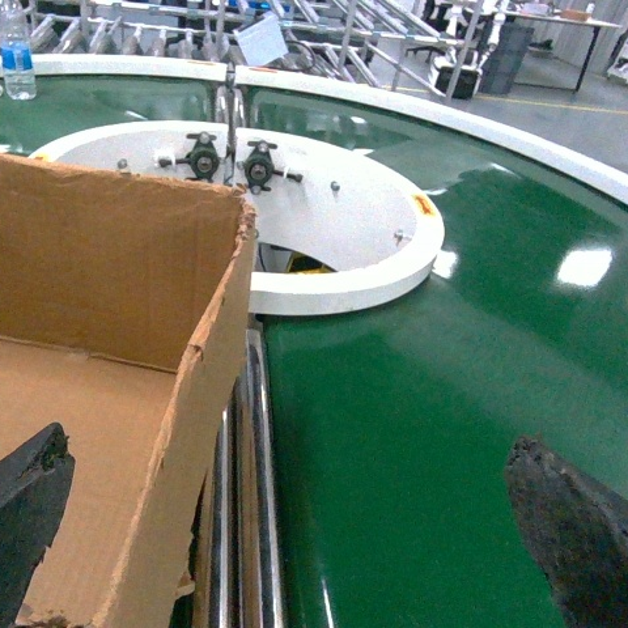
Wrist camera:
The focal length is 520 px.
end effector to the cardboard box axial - 34 cm
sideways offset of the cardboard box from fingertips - left: 16 cm
